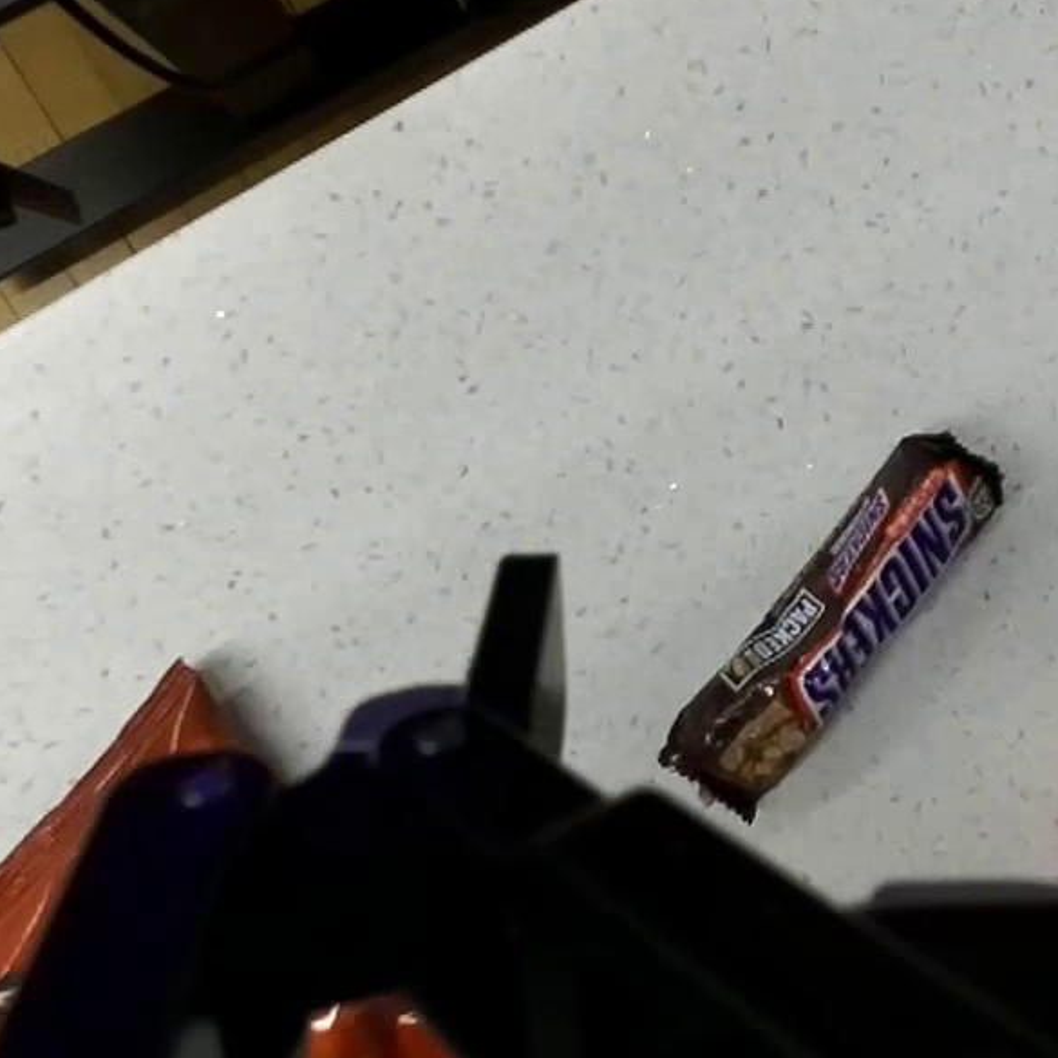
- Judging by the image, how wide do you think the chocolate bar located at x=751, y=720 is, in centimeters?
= 3.1
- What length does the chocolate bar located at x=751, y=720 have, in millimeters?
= 121
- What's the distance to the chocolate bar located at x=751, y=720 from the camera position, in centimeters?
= 37.2
